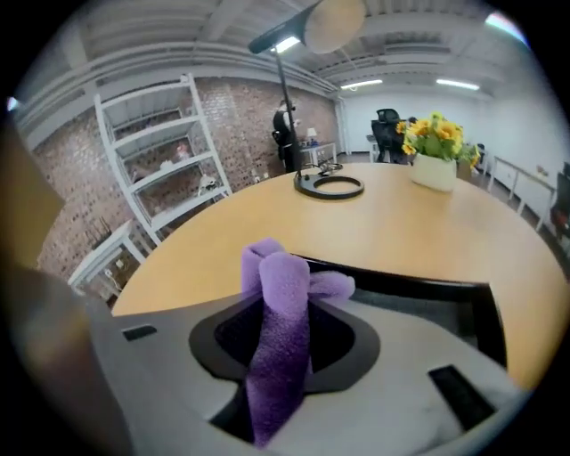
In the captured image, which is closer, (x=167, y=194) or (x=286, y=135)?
(x=167, y=194)

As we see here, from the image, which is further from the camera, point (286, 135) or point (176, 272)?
point (286, 135)

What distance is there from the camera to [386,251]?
13.9 cm

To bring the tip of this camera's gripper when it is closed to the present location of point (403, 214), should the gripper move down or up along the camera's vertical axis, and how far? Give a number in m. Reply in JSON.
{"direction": "up", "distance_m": 0.071}

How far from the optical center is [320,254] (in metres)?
0.161

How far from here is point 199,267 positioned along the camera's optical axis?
0.599ft

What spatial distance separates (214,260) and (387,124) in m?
2.040

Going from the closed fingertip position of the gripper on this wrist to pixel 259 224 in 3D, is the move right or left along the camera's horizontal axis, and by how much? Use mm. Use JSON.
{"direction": "left", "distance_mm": 43}

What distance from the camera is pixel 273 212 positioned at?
0.932ft

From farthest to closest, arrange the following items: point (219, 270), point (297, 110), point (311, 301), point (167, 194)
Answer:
point (297, 110) > point (167, 194) > point (219, 270) > point (311, 301)

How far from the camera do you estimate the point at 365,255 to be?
5.67 inches

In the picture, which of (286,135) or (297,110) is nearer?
(286,135)

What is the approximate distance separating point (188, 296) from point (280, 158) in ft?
8.577

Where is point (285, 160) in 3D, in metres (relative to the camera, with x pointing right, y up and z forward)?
(-0.009, 1.200, 2.362)

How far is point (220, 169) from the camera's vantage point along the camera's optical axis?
1.391 m

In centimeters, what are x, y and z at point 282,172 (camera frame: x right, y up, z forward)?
(-7.2, 119.2, 291.5)

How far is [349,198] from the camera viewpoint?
26.9cm

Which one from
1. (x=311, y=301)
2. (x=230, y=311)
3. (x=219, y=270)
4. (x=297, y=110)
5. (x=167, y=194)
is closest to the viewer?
(x=230, y=311)

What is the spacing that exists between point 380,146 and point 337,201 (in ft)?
6.154

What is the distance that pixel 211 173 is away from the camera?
1827 mm

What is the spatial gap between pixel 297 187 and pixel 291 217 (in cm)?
14.4

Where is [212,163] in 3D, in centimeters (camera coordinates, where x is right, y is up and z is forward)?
(-112.4, 94.1, 179.6)

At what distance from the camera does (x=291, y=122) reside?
31.0cm

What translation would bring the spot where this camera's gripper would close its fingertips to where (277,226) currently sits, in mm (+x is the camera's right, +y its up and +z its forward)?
(-8, 50, 127)

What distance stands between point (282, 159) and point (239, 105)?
4.272ft

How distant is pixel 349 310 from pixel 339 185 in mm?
328

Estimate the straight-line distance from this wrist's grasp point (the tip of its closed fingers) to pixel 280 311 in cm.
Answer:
2.1
